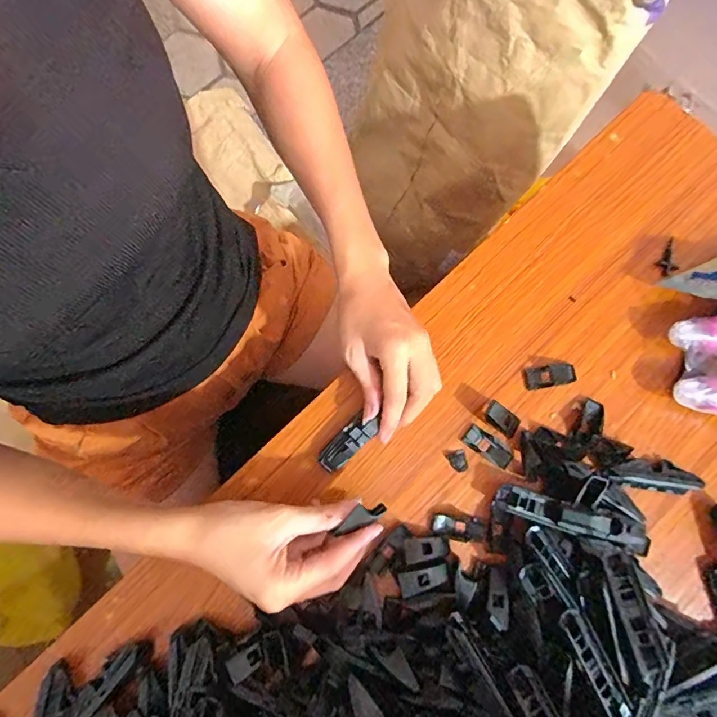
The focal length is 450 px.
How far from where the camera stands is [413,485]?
36.5 centimetres

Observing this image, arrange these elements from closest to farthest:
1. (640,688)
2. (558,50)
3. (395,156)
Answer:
(640,688) → (558,50) → (395,156)

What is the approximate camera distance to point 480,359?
38.4 cm

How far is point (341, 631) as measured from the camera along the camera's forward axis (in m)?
0.324

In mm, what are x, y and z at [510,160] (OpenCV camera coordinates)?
(222, -290, 657)

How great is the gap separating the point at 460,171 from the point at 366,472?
52.7 centimetres

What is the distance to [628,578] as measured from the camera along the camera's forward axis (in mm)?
315

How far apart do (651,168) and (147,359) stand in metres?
0.489

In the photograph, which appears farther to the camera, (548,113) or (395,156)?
(395,156)

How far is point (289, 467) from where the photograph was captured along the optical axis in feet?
1.184

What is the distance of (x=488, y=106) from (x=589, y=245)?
330mm

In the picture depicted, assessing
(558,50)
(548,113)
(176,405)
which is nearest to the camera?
(176,405)

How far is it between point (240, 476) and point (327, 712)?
0.566 ft

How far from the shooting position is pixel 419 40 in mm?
646

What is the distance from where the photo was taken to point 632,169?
0.416 meters

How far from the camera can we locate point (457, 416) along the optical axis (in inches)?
14.75

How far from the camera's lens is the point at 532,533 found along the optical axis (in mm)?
332

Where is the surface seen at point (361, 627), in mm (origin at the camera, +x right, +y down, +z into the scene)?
(2, 194, 324)

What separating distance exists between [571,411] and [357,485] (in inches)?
7.44

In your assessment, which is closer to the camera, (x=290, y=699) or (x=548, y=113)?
(x=290, y=699)

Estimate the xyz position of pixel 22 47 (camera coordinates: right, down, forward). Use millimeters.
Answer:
(-136, -126, 182)

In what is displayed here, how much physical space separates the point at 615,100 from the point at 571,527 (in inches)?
51.01

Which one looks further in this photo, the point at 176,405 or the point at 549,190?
the point at 176,405
